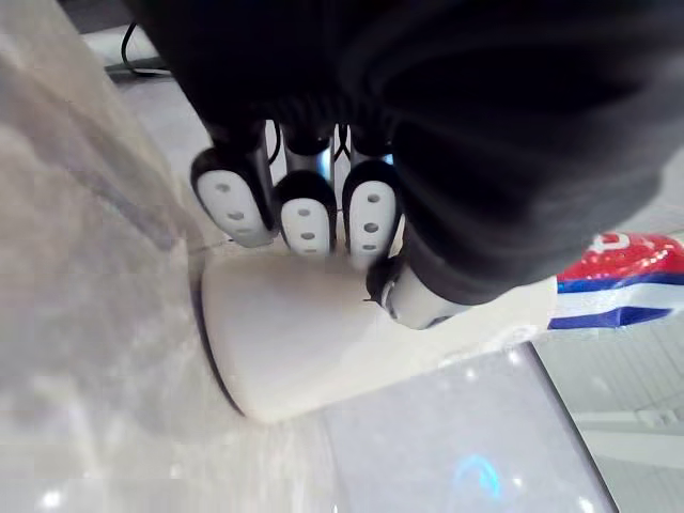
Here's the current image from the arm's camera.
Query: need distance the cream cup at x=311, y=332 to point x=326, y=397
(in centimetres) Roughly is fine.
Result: 3
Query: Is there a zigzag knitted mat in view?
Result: No.
